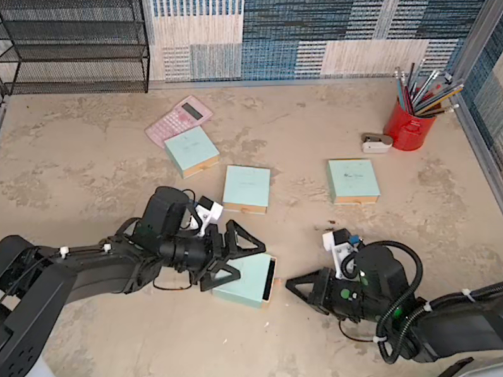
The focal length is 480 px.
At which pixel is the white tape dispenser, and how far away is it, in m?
(371, 143), 1.091 m
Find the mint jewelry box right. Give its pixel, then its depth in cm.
(351, 182), 100.7 cm
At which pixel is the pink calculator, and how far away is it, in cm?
(189, 113), 114.6 cm
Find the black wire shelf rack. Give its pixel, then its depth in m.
(38, 17), 1.107 m
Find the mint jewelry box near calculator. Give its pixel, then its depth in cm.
(191, 152), 105.9 cm
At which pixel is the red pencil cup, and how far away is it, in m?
(407, 131), 1.039 m
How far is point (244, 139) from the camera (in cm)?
112.1
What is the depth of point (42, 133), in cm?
114.2
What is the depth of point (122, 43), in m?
1.169
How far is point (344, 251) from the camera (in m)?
0.845
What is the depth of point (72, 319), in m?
0.865
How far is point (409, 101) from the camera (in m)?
1.043
